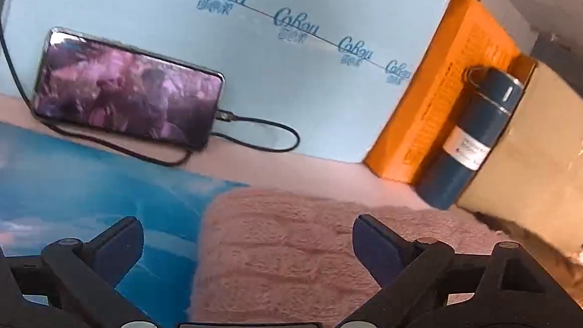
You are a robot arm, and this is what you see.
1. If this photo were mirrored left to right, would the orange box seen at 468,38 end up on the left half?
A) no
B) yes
B
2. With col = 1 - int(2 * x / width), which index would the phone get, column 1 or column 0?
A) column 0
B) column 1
B
